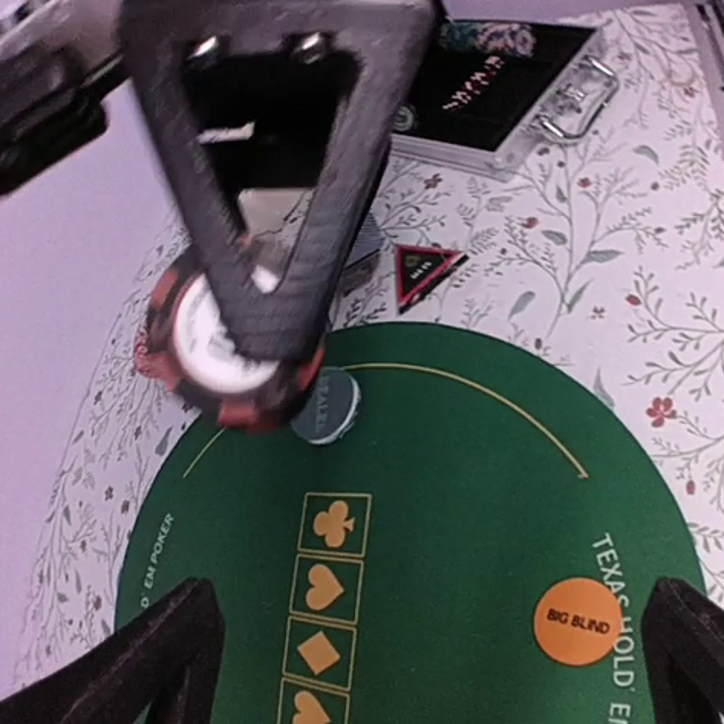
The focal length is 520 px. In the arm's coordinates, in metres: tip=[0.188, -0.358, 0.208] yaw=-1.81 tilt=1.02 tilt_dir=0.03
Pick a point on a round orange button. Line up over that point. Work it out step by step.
Round orange button: pixel (579, 613)
Spot straight below the gripper: (574, 613)
Offset right in the image ≈ 0.003 m
Offset up in the image ≈ 0.001 m
Image right, in the arm's axes = (cos(yaw), sin(yaw)) = (cos(-1.81), sin(-1.81)) = (-0.237, -0.972)
Image up, in the arm's axes = (-sin(yaw), cos(yaw)) = (0.972, -0.237)
Move = offset right · image right + offset up · image up = 0.003 · (-0.237, -0.972) + 0.001 · (0.972, -0.237) = (0.000, -0.003) m
New position = tip + move = (0.188, -0.358) + (0.000, -0.003) = (0.188, -0.361) m
Distance to move = √(0.000² + (-0.003)²) = 0.003 m
Already lined up (within 0.02 m)? 0.003 < 0.02, so yes
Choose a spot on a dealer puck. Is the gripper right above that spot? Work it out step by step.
Dealer puck: pixel (328, 417)
Spot straight below the gripper: (574, 613)
Offset right in the image ≈ -0.165 m
Offset up in the image ≈ 0.144 m
Image right, in the arm's axes = (cos(yaw), sin(yaw)) = (cos(-1.81), sin(-1.81)) = (-0.237, -0.972)
Image up, in the arm's axes = (-sin(yaw), cos(yaw)) = (0.972, -0.237)
Move = offset right · image right + offset up · image up = -0.165 · (-0.237, -0.972) + 0.144 · (0.972, -0.237) = (0.179, 0.126) m
New position = tip + move = (0.188, -0.358) + (0.179, 0.126) = (0.367, -0.232) m
Distance to move = √(0.179² + 0.126²) = 0.219 m
Lined up (within 0.02 m)? 0.219 ≥ 0.02, so no
